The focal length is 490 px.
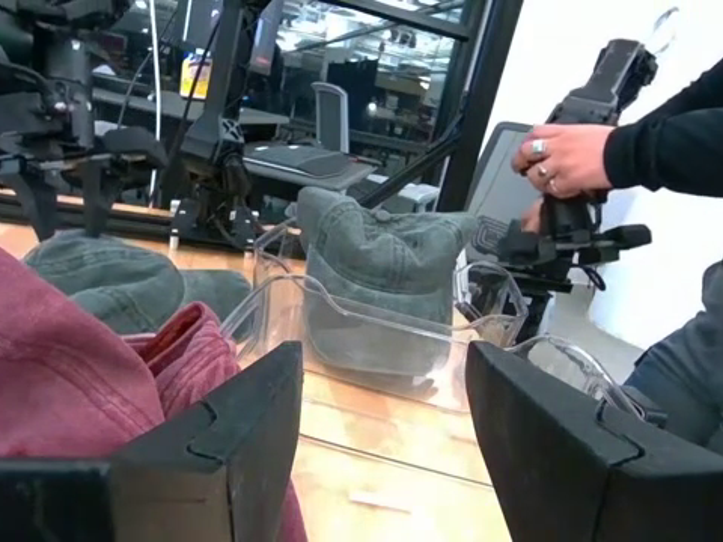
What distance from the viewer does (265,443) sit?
0.069m

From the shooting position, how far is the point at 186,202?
2.631 ft

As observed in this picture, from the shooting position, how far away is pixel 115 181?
46.3cm

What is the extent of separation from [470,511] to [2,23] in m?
0.523

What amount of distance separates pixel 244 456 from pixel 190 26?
1264 millimetres

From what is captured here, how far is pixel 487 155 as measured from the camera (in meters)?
2.097

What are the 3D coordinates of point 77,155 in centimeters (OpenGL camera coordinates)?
(-26.0, 10.5, -43.4)

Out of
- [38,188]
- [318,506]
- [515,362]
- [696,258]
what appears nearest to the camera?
[515,362]

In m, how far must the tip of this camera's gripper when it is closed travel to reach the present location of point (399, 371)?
0.336

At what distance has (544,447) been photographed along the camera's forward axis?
0.247 feet

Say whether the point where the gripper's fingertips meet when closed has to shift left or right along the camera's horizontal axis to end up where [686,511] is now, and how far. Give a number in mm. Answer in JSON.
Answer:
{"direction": "right", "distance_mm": 26}

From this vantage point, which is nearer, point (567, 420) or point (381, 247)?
point (567, 420)

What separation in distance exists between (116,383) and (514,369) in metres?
0.191

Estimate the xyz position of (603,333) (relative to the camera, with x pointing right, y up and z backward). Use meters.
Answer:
(1.666, -0.432, -3.405)

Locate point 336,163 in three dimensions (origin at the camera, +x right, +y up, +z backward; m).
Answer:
(-0.070, 0.296, -1.343)

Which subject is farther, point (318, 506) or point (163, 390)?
point (318, 506)

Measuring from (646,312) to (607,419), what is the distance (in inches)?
146.25

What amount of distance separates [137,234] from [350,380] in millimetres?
430

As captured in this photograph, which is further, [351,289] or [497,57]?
[497,57]

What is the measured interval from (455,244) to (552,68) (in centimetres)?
322.8

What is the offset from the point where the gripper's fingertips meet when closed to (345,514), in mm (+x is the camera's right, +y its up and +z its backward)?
(-16, -133, -194)

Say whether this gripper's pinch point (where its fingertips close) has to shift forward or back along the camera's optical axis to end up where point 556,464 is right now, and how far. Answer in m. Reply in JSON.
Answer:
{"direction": "back", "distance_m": 0.038}

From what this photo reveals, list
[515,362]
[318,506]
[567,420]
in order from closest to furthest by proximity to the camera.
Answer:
1. [567,420]
2. [515,362]
3. [318,506]

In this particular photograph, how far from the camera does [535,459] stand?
0.255 ft

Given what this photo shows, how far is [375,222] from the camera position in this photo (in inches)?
18.81

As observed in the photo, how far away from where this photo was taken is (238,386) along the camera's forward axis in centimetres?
7.8

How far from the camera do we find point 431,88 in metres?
3.885
